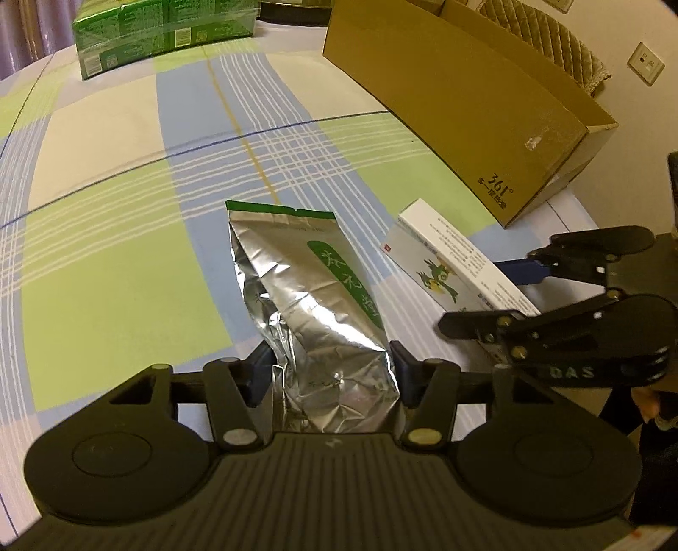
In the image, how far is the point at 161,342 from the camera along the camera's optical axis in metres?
0.164

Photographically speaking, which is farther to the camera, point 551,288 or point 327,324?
point 551,288

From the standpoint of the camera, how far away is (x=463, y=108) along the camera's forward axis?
0.812 ft

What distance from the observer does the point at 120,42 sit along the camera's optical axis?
0.843 ft

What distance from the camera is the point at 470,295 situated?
188 mm

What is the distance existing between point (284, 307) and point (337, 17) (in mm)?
385

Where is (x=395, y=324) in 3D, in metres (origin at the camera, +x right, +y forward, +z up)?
(0.040, 0.202, -0.035)

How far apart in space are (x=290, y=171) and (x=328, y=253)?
124 mm

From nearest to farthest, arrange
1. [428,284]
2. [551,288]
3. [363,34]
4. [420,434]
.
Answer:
[420,434] < [428,284] < [551,288] < [363,34]

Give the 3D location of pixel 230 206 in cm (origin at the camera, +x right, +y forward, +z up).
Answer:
(-5.1, 14.9, 3.2)

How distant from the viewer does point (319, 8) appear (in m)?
0.407

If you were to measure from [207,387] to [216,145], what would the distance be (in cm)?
23.2

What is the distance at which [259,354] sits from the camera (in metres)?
0.124

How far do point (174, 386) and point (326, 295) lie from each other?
0.075m

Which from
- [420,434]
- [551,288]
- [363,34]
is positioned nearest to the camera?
[420,434]

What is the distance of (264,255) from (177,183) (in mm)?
137

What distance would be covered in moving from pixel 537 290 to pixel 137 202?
1.136 feet

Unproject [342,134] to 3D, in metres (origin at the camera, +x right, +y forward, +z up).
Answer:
(0.008, 0.288, 0.132)

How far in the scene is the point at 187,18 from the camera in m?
0.288

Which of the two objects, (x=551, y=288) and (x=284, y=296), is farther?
(x=551, y=288)

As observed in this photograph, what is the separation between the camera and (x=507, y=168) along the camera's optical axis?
0.238m

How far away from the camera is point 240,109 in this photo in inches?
11.02
